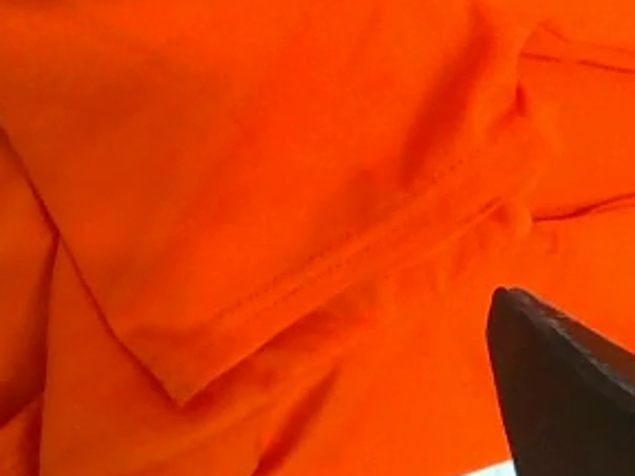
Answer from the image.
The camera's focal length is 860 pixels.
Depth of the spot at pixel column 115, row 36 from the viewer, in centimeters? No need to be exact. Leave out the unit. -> 22
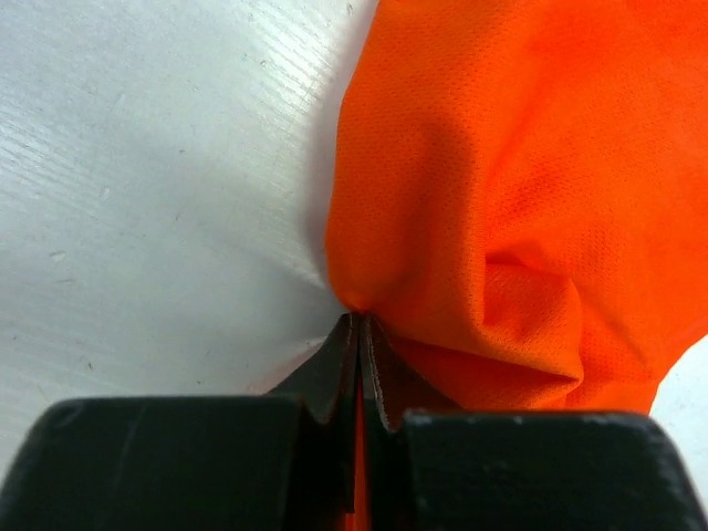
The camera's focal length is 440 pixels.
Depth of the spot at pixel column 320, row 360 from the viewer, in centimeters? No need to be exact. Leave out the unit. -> 10
